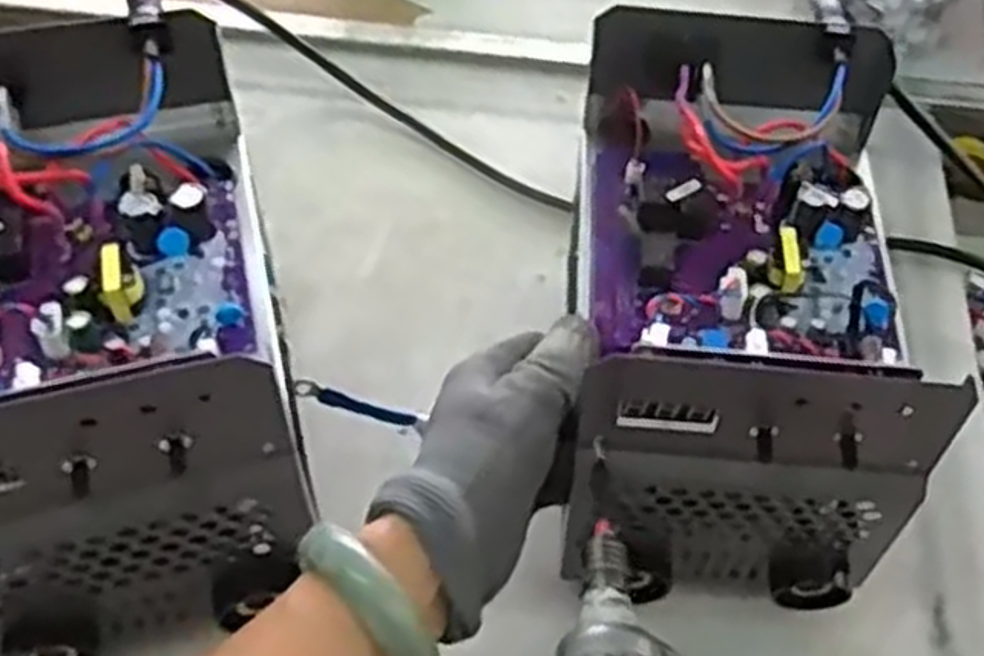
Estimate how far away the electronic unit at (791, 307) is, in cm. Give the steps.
Endpoints: (788, 20), (791, 610)
Real size ≈ 28.1 cm
Size in pixels = √((791 - 788)² + (610 - 20)²) = 590 px
Focal length ≈ 1130 px
Depth = focal length · real size / size in pixels = 1130 · 28.1 / 590 = 53.8 cm
